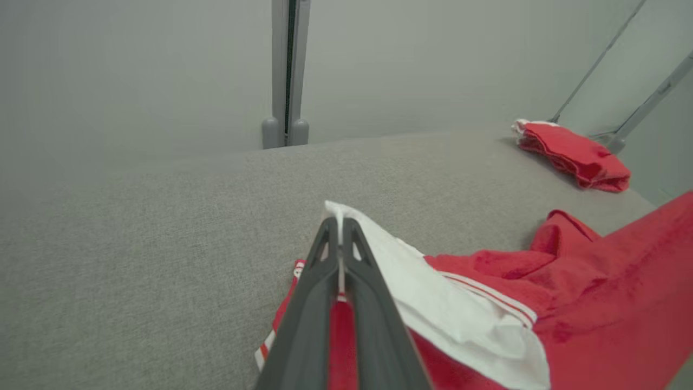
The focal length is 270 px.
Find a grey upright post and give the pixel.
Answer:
[286,70]

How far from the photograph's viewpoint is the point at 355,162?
1.069ft

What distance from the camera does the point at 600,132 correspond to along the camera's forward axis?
3.002 ft

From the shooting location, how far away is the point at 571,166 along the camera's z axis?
37.3cm

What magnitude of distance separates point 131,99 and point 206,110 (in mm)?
123

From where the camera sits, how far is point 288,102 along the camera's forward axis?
1.906ft

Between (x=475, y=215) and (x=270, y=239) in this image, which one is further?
(x=475, y=215)

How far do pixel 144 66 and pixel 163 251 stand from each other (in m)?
0.41

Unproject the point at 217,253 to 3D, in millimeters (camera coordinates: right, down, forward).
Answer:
(-102, 35, 204)

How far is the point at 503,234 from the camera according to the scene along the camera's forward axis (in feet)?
0.89

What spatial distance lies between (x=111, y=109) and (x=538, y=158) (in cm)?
73.7

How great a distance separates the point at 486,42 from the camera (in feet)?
2.07

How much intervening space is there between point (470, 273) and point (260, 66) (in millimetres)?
520

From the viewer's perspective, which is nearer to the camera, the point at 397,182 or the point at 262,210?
the point at 262,210

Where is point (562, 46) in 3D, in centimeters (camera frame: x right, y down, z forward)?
(60.3, -45.5, 70.6)

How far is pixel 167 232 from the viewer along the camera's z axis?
0.21 metres

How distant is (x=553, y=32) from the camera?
2.176 feet

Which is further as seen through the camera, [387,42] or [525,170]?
[387,42]
